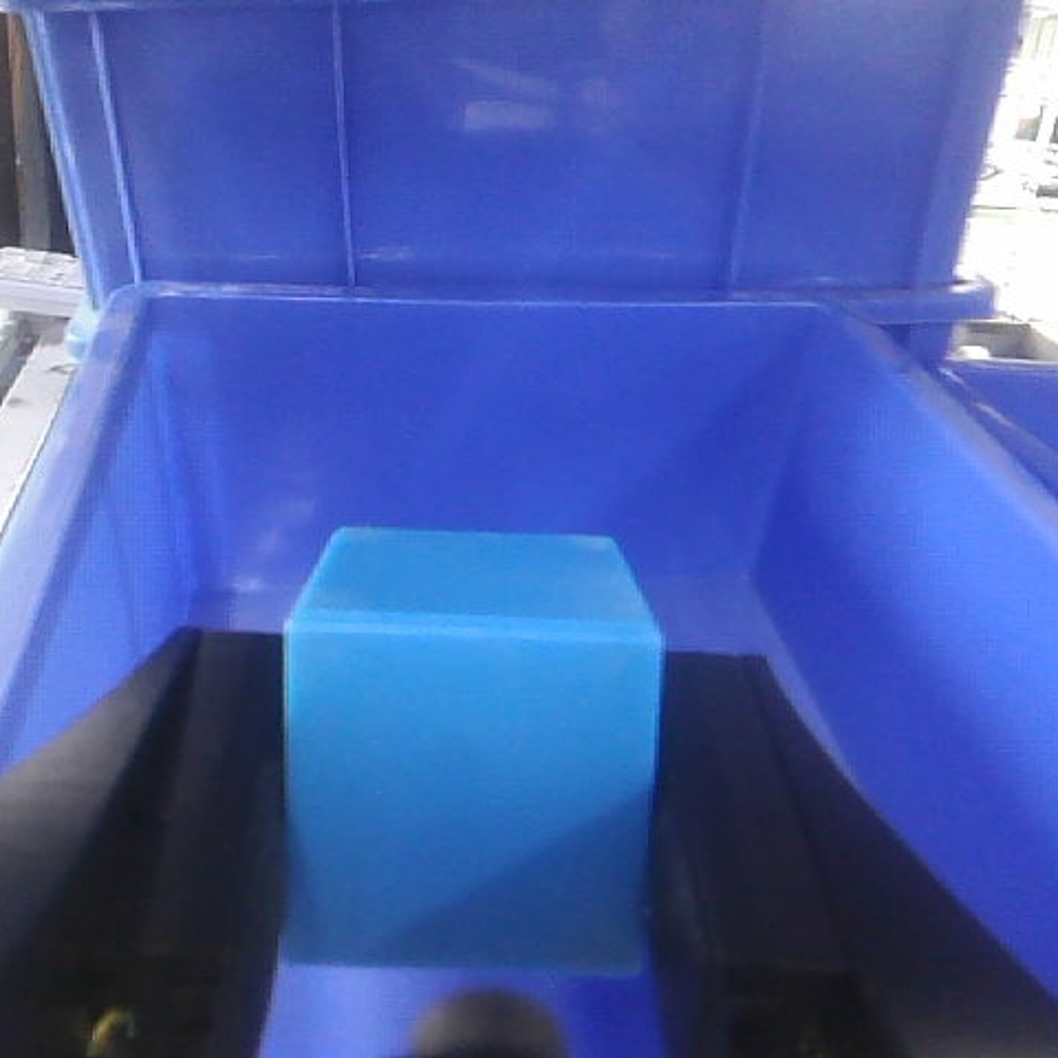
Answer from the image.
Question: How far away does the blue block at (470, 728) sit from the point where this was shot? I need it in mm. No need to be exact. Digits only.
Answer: 103

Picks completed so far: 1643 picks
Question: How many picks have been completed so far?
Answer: 1643 picks

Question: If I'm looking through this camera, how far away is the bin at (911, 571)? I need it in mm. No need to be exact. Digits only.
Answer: 438

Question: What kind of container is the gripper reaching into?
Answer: A blue plastic bin

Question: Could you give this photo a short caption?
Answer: Gripper holding a light blue block at a bin

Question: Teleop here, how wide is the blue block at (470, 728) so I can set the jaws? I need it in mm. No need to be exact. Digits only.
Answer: 34

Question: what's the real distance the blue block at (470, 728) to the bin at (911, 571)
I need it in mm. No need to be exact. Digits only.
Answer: 383

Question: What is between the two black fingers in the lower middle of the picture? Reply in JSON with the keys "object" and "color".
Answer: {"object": "block", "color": "light blue"}

